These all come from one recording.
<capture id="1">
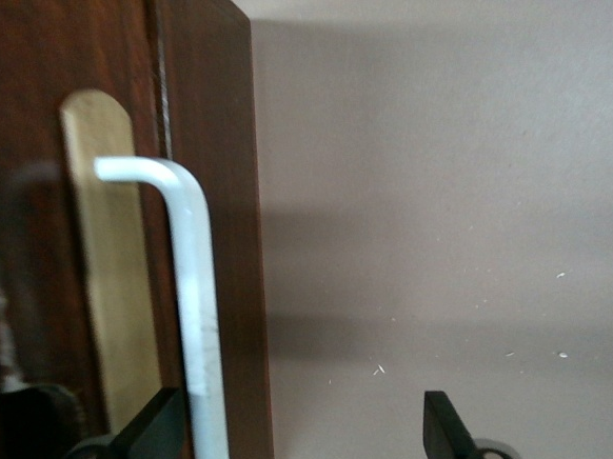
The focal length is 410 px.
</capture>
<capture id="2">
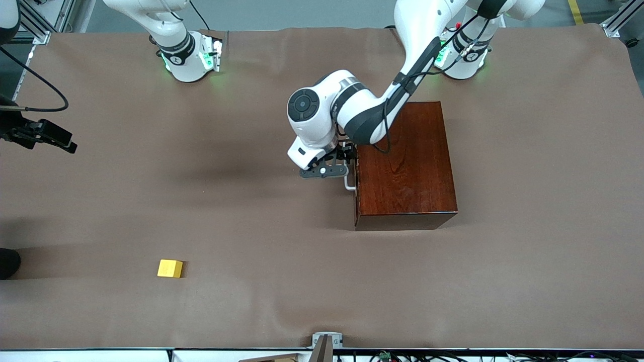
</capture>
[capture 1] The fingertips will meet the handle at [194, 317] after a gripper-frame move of 1.4 inches to the left, 1.7 inches up and 0.8 inches back.
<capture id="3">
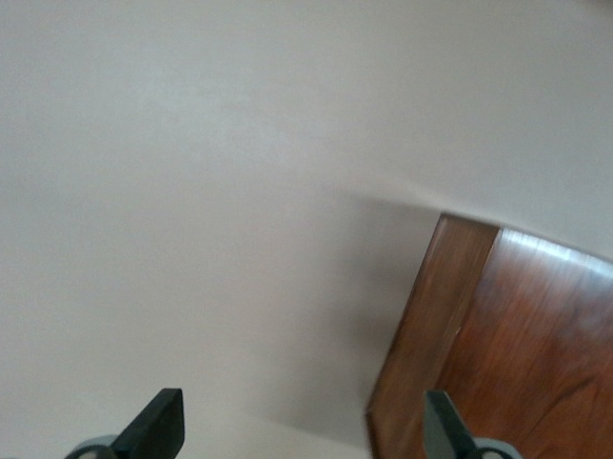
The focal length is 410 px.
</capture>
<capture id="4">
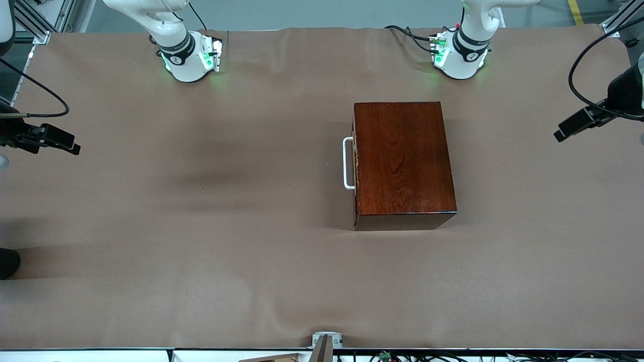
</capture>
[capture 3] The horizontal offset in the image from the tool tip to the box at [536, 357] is 8.9 inches to the right.
